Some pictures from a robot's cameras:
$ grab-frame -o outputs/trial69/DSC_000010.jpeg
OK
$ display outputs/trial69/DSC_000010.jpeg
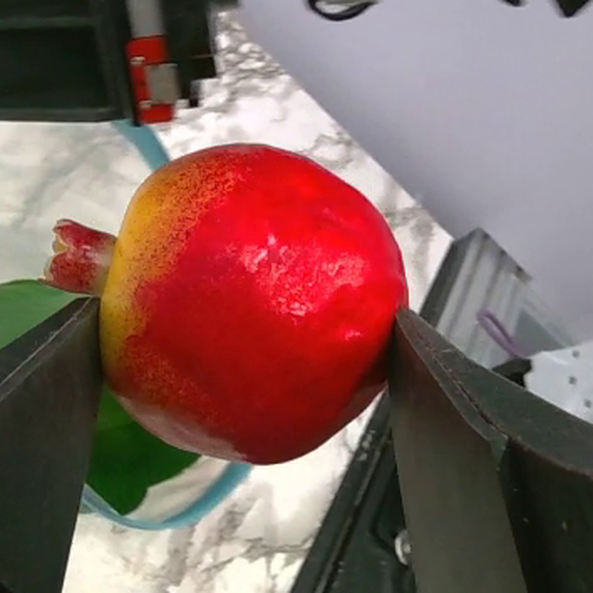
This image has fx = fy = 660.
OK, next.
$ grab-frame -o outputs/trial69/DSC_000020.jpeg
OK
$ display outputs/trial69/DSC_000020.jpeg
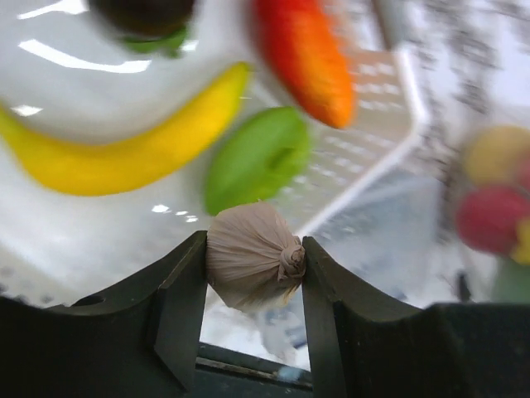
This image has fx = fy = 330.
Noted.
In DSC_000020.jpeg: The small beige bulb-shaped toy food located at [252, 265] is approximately 38 millimetres in width.
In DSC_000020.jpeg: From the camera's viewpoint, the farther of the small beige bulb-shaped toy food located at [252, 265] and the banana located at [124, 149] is the banana.
